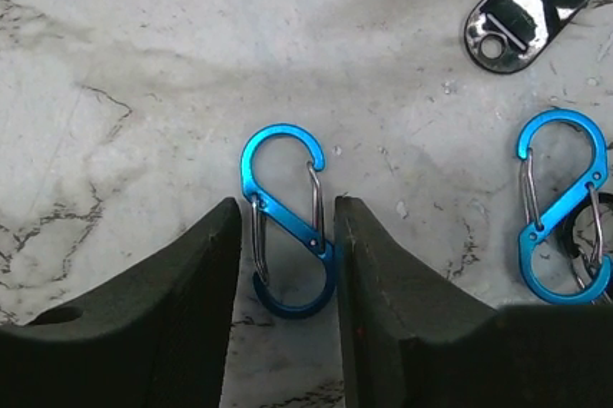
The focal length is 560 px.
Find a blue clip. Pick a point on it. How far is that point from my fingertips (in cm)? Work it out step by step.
Where the fingertips would meet: pixel (287, 210), depth: about 14.9 cm
Blue clip: pixel (262, 201), depth: about 15.1 cm
Ahead = object depth - fingertip depth = 15.1 - 14.9 = 0.2 cm
Right of the fingertips: about -0.7 cm
Down from the fingertips: about -0.2 cm
Total distance = sqrt(ahead^2 + right^2 + down^2) = sqrt(0.2^2 + (-0.7)^2 + (-0.2)^2) = 0.8 cm
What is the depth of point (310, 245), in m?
0.151
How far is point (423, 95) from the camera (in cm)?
15.5
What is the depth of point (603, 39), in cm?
15.7
